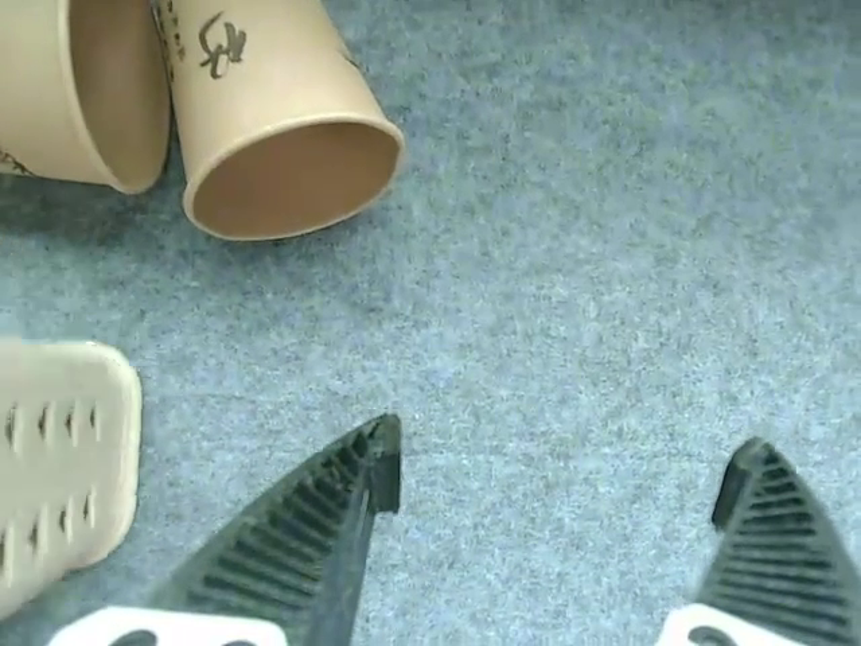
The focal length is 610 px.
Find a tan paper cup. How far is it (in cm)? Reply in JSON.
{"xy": [291, 147], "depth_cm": 23.5}
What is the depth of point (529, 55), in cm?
28.6
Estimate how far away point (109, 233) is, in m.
0.236
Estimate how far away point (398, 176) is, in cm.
26.3
